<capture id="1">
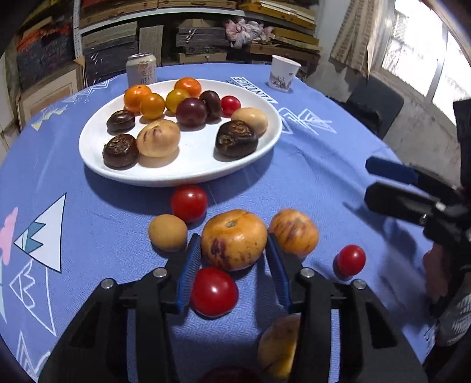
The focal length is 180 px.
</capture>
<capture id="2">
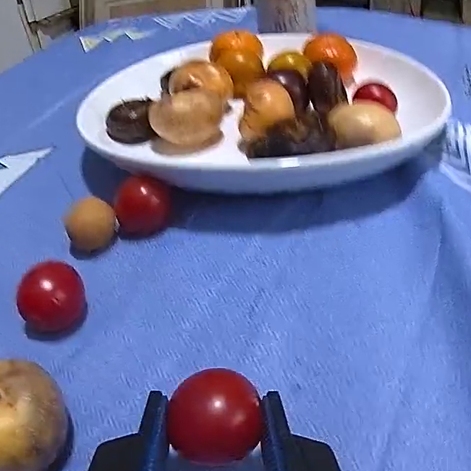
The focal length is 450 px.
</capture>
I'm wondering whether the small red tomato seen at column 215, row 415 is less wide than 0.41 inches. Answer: Nope.
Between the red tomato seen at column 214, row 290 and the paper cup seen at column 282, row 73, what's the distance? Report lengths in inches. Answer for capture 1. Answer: Roughly 17.6 inches.
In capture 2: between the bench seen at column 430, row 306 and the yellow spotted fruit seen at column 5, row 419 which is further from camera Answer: The bench.
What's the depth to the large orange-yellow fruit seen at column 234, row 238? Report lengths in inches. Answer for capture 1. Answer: Roughly 4.1 inches.
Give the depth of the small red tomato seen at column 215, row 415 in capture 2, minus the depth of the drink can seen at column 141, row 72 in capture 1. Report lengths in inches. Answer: -6.0 inches.
